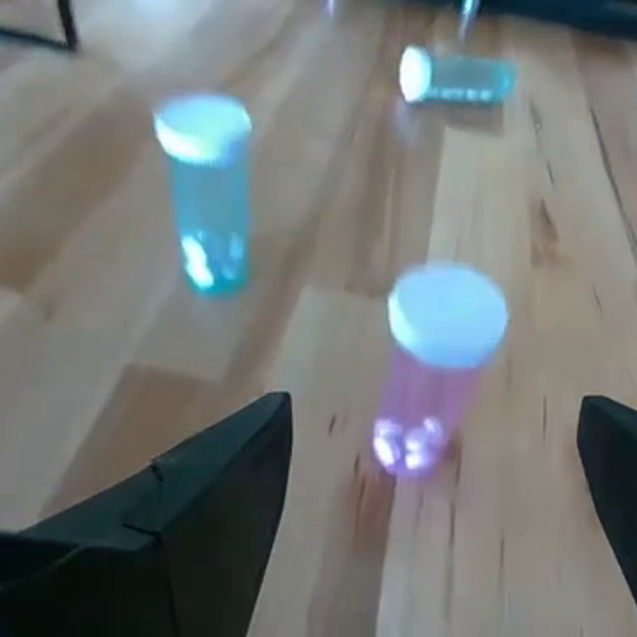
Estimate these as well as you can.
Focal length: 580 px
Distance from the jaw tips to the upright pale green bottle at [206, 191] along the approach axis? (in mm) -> 79
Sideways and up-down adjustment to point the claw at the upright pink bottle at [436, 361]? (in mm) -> 1 left, then 5 up
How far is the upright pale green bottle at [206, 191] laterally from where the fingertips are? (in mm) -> 67 left
